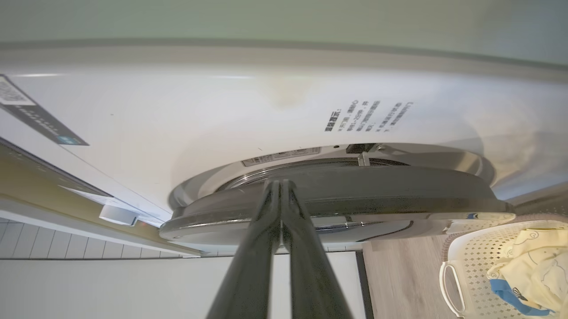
The surface at column 434, row 286 from the surface at column 402, row 252, distance?
Answer: about 21.0 centimetres
What's the depth of the surface at column 369, row 299 in this frame?
Answer: about 115.7 centimetres
Say how far the surface at column 369, row 299 is from the surface at column 514, row 255.
Answer: about 91.6 centimetres
How far off is the surface at column 415, row 258 from whoever took this picture?
Answer: about 83.6 centimetres
